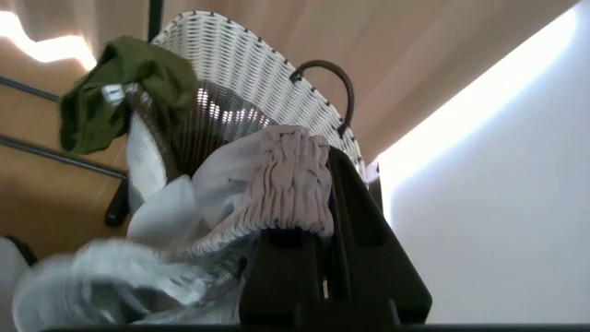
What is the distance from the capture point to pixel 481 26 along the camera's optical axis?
715 millimetres

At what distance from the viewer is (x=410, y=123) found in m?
0.99

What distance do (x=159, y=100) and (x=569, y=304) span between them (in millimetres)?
709

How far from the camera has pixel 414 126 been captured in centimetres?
99.4

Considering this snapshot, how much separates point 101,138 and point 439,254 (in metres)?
0.74

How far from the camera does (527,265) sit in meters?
0.57

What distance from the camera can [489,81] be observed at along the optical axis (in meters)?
0.77

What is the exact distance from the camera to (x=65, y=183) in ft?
2.12

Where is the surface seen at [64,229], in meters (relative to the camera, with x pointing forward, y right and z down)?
(0.618, -0.473, 0.130)

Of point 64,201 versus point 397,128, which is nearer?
point 64,201

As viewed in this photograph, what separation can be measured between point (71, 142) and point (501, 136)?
85.1cm

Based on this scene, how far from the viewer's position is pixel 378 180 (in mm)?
1019

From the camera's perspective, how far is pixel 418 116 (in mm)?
967

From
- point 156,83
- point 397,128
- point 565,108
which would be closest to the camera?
point 156,83

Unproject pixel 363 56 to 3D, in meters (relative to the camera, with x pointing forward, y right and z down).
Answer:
(0.858, 0.202, -0.313)

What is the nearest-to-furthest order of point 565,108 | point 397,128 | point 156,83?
point 156,83 < point 565,108 < point 397,128

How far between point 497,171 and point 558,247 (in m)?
0.20

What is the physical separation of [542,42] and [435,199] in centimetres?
42.9

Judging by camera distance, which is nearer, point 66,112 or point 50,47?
point 66,112

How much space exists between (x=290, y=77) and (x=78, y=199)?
1.727 ft

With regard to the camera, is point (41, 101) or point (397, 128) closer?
point (41, 101)

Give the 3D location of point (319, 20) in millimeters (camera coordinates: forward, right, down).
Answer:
(786, 69, -381)

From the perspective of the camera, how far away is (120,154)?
0.73 m
